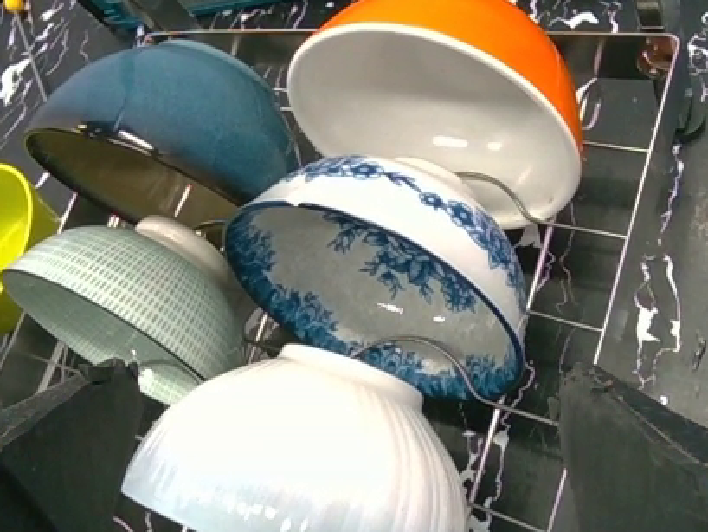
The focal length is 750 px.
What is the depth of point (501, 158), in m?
0.295
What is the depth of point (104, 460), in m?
0.131
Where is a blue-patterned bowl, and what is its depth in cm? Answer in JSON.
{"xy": [373, 259], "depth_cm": 31.9}
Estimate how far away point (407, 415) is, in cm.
24.2
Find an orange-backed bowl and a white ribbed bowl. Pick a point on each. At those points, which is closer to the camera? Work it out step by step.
Orange-backed bowl: at (428, 73), depth ≈ 26.4 cm
White ribbed bowl: at (291, 461), depth ≈ 21.7 cm
Compare the depths: 21.7 < 26.4
Closer: white ribbed bowl
